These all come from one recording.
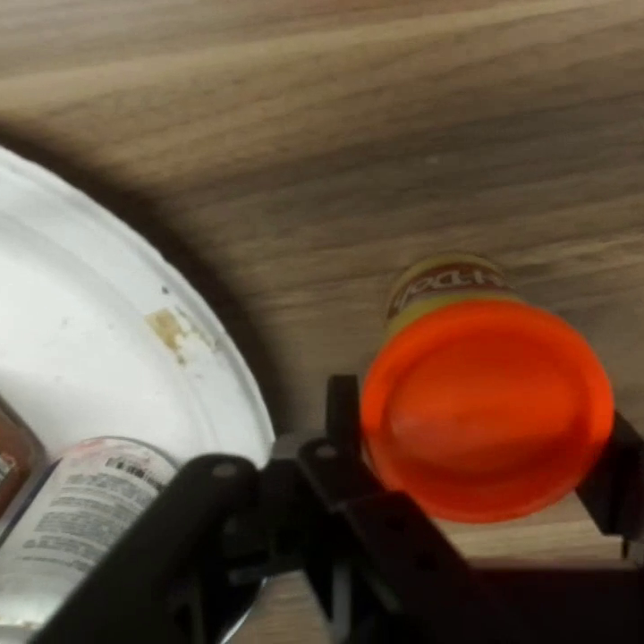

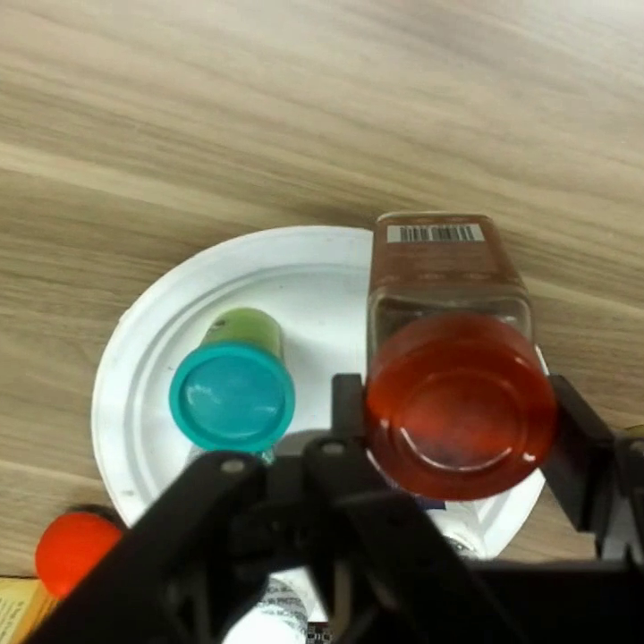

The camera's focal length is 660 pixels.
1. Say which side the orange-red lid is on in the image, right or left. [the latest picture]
right
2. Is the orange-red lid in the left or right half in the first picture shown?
right
